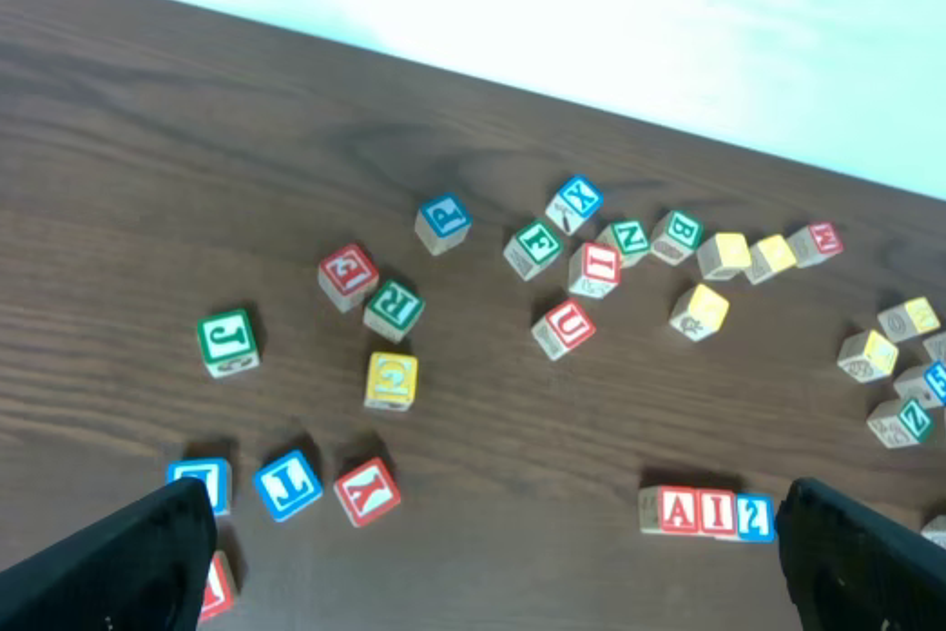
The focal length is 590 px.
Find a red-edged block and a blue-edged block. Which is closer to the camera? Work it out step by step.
Red-edged block: at (714, 501), depth ≈ 40.9 cm
Blue-edged block: at (289, 485), depth ≈ 34.1 cm
Depths: 34.1 < 40.9
Answer: blue-edged block
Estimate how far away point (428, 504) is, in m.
0.387
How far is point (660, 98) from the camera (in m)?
0.537
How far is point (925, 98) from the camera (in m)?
0.511
